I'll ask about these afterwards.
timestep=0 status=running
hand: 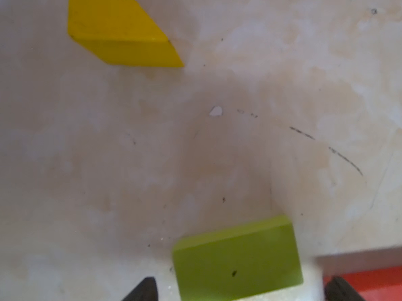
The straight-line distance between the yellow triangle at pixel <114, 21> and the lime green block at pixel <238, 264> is 11.2 centimetres.
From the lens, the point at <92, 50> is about 11.6 centimetres away.
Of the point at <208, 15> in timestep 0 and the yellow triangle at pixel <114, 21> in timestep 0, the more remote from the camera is the point at <208, 15> in timestep 0.
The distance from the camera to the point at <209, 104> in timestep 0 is 12.5 centimetres.
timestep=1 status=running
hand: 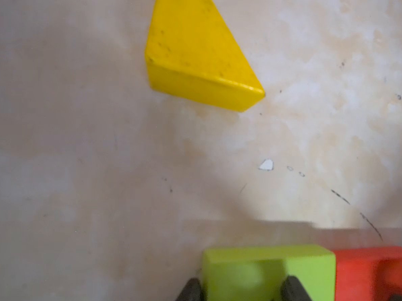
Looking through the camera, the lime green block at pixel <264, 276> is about 8.8 centimetres away.
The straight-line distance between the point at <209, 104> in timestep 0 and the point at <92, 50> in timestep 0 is 5.7 centimetres.
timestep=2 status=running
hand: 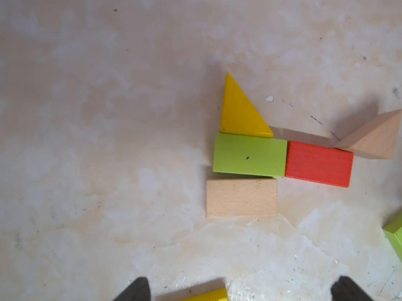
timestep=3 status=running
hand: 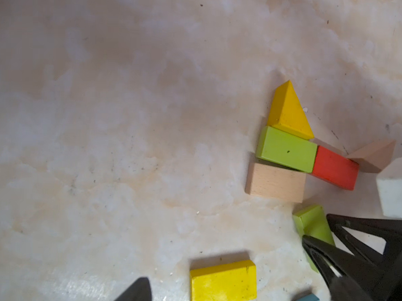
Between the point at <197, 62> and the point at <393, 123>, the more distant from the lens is the point at <393, 123>.
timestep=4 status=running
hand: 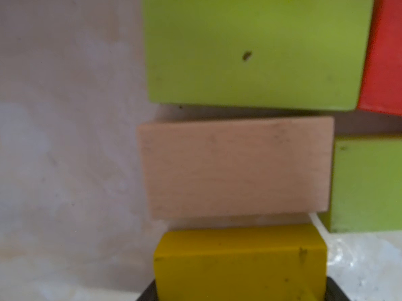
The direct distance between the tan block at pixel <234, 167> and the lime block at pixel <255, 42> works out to 3.4 centimetres.
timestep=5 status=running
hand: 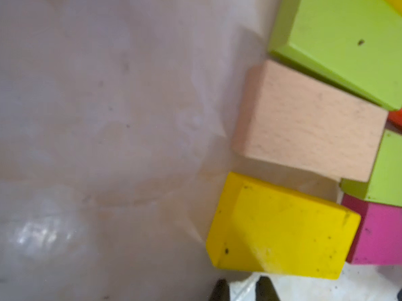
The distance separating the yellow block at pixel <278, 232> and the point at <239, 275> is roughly 3.0 centimetres.
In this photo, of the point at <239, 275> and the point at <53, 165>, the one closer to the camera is the point at <53, 165>.
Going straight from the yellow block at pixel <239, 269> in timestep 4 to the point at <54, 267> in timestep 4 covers 8.0 centimetres.
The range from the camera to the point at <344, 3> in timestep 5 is 7.1 centimetres.
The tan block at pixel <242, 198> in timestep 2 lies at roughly 18.0 centimetres from the camera.
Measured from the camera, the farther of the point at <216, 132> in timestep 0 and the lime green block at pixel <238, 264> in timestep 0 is the point at <216, 132> in timestep 0.
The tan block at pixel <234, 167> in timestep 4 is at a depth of 7.0 centimetres.
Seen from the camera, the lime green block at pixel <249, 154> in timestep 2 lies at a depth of 18.1 centimetres.
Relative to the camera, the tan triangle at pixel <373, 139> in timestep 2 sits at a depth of 16.3 centimetres.
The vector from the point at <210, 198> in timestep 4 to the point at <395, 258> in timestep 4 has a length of 8.3 centimetres.
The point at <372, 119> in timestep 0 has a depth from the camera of 11.1 centimetres.
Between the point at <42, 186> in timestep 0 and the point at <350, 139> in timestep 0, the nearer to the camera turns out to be the point at <350, 139> in timestep 0.
